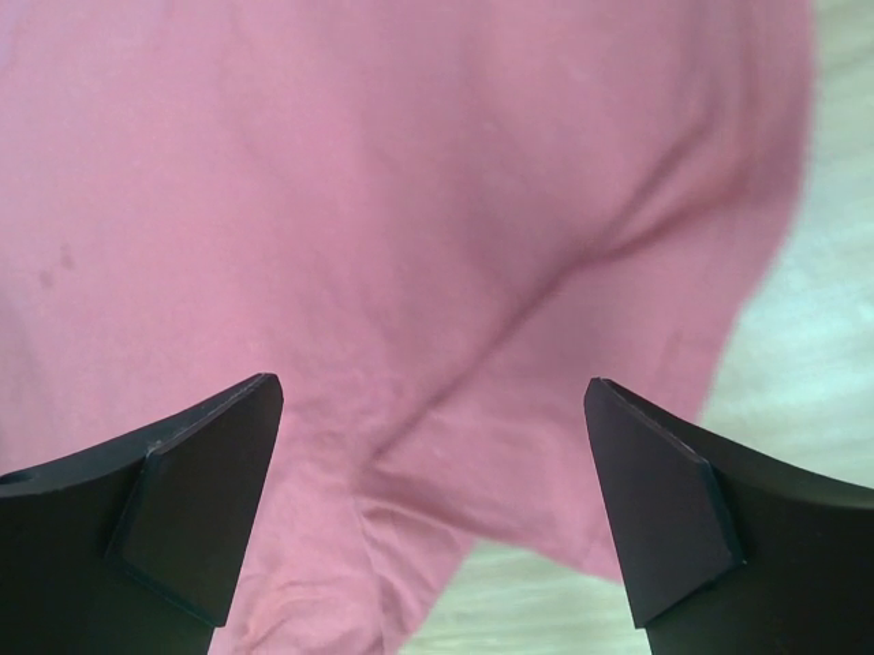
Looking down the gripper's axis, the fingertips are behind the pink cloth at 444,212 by 10.3 cm.
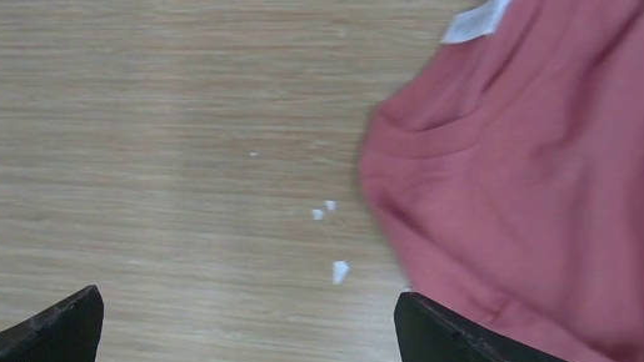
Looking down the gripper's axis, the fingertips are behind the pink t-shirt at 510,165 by 14.9 cm.
